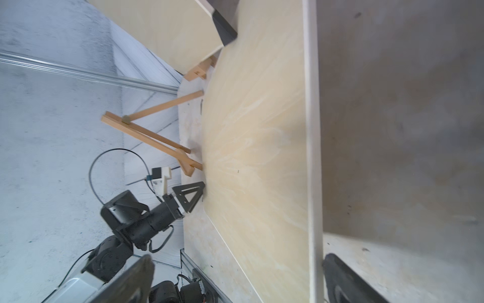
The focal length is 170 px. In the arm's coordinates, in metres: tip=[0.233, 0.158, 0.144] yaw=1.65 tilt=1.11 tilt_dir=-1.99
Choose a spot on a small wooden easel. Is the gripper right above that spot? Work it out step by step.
Small wooden easel: pixel (123, 124)
Going straight down, the gripper lands at: (289, 240)
Error right in the image ≈ -0.412 m
Error up in the image ≈ 0.122 m
Image right, in the arm's axes = (cos(yaw), sin(yaw)) = (cos(1.65), sin(1.65)) = (-0.079, 0.997)
Image up, in the arm's axes = (-sin(yaw), cos(yaw)) = (-0.997, -0.079)
Move = error right × image right + error up × image up = -0.412 × (-0.079, 0.997) + 0.122 × (-0.997, -0.079) = (-0.089, -0.420) m
New position = tip + move = (0.233, 0.158) + (-0.089, -0.420) = (0.144, -0.262) m
Distance to move = √((-0.089)² + (-0.420)²) = 0.429 m
Lined up (within 0.02 m)? 0.429 ≥ 0.02, so no
